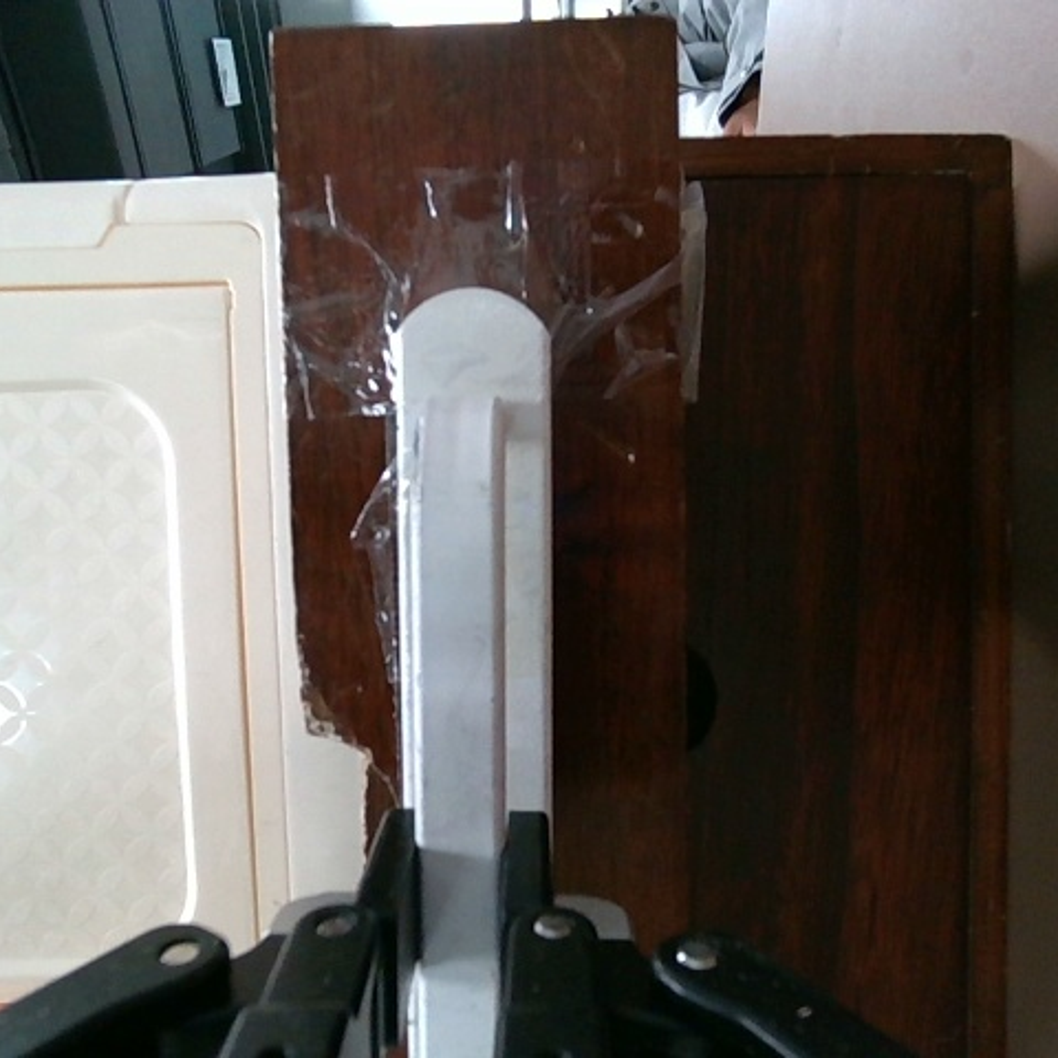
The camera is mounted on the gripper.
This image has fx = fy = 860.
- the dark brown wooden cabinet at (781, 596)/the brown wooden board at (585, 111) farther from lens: dark brown wooden cabinet
